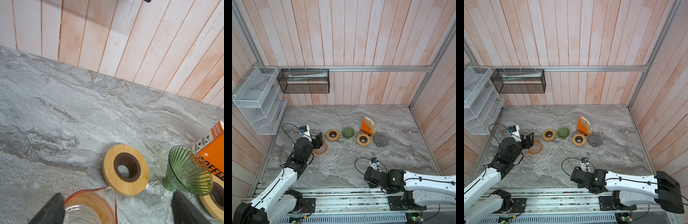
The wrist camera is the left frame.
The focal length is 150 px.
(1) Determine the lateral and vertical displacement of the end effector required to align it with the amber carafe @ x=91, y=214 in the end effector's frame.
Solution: Left: 43 mm / down: 167 mm
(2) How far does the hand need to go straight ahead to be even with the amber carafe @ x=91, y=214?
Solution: Around 93 mm
